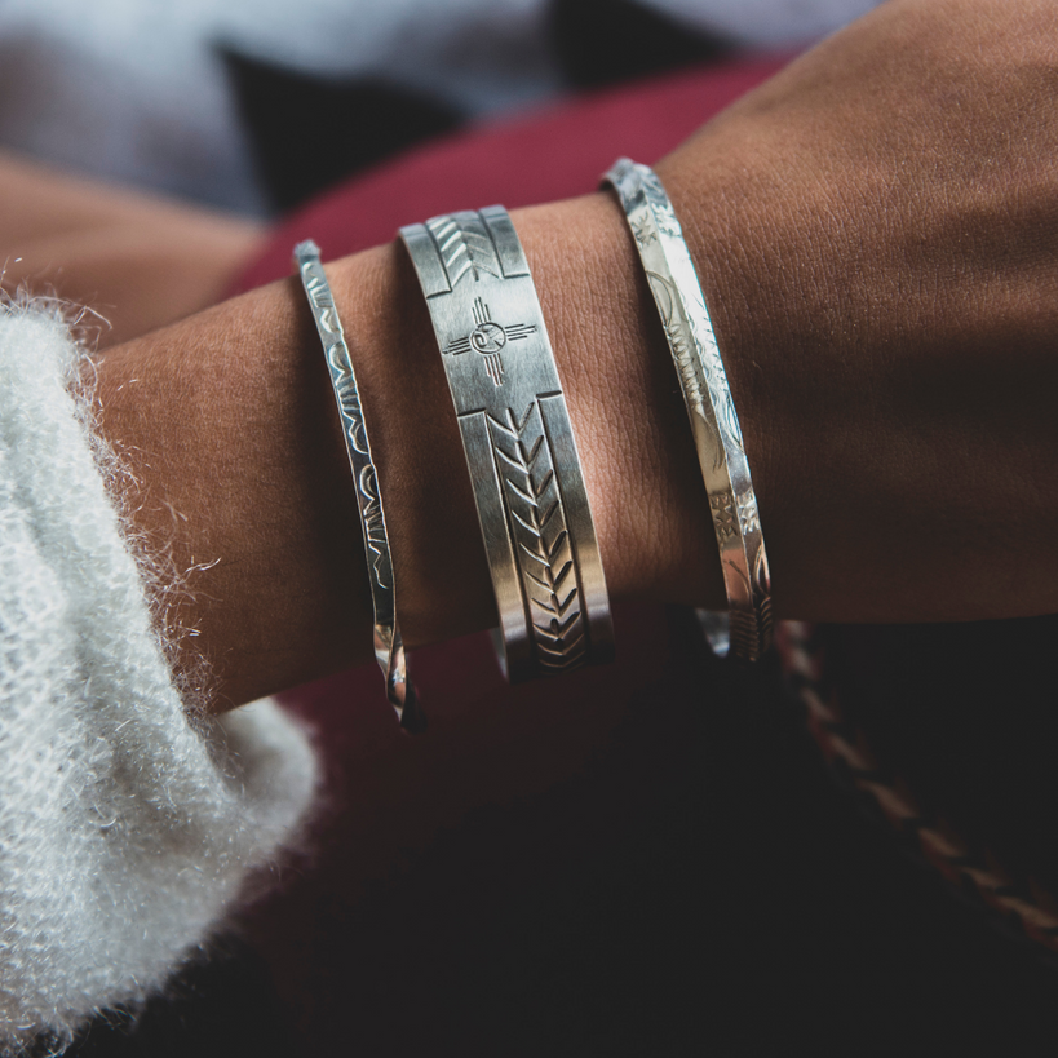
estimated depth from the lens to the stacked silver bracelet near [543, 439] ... 19.3 centimetres
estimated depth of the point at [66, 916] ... 19.3 centimetres
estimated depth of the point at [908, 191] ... 20.2 centimetres
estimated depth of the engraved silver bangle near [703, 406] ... 19.4 centimetres
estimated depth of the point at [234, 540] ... 19.9 centimetres
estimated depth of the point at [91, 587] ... 18.4 centimetres
